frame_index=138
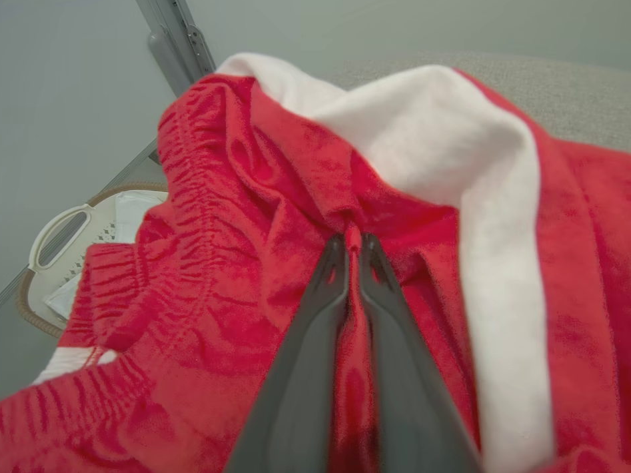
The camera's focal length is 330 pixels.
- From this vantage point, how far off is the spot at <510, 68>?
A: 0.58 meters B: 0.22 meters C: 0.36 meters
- B
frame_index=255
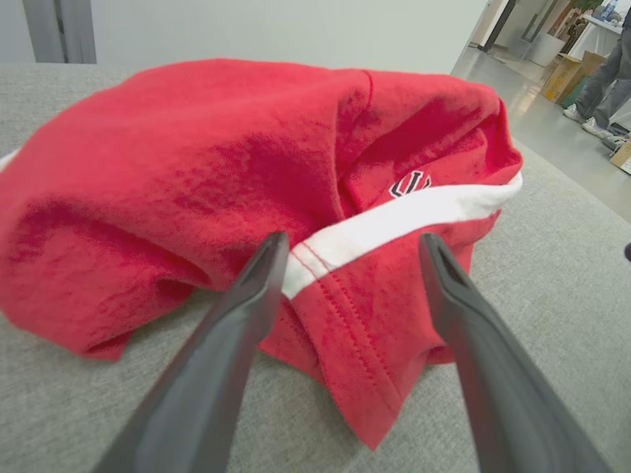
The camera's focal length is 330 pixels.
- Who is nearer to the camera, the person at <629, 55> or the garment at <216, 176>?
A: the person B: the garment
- B
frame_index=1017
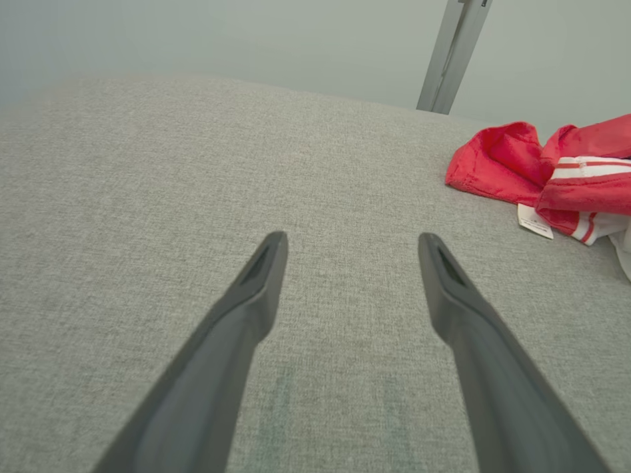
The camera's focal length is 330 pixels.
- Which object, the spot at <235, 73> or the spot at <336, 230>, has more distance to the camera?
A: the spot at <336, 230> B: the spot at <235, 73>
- B
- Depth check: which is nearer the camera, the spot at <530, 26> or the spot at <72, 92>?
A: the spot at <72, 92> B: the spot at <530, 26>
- A
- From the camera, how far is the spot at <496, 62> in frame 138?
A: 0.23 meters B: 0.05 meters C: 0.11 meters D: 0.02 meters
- A
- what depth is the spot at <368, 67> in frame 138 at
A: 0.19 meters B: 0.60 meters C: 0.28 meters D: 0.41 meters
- C
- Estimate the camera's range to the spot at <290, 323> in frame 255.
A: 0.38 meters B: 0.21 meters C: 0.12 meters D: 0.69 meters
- C
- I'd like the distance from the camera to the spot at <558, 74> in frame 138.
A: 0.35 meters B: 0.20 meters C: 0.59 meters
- B
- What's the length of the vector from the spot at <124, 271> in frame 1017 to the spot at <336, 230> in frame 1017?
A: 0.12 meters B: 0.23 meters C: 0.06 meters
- A
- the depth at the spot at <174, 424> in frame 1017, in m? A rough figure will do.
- 0.06 meters
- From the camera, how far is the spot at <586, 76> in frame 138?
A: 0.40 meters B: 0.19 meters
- B
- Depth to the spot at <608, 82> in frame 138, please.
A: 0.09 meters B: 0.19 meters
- B
